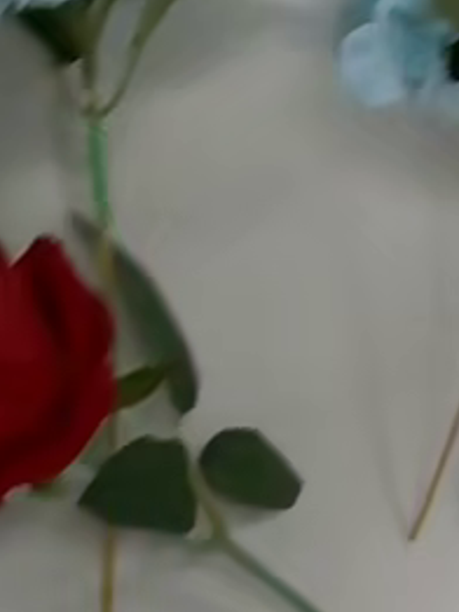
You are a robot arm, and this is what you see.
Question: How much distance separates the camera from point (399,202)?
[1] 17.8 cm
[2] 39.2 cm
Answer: [2] 39.2 cm

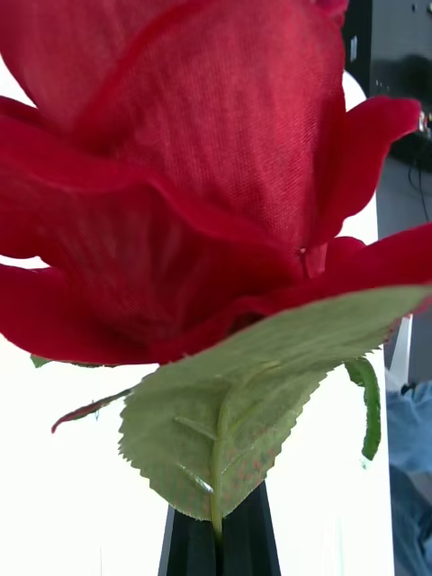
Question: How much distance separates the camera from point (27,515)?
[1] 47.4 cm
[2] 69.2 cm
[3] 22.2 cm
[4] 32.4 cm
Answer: [3] 22.2 cm

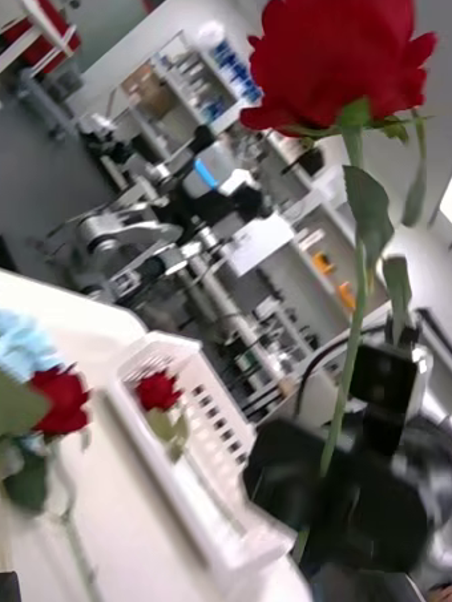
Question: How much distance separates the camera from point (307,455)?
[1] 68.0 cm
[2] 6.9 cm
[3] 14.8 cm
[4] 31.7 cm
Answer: [4] 31.7 cm

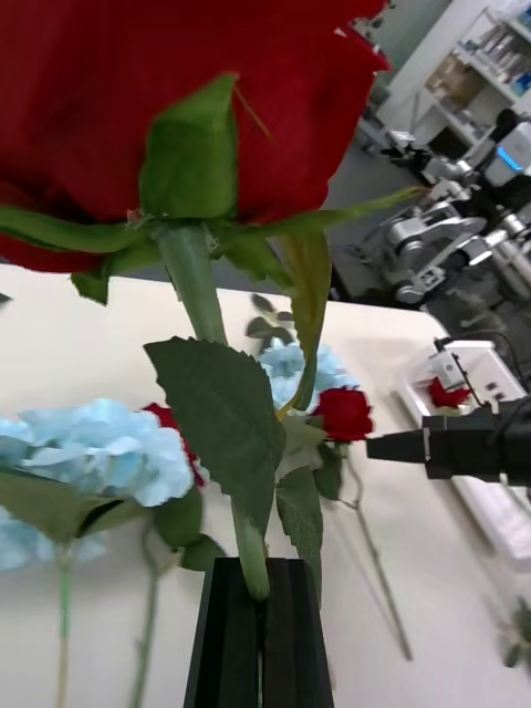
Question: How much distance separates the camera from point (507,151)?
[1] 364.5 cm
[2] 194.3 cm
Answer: [2] 194.3 cm

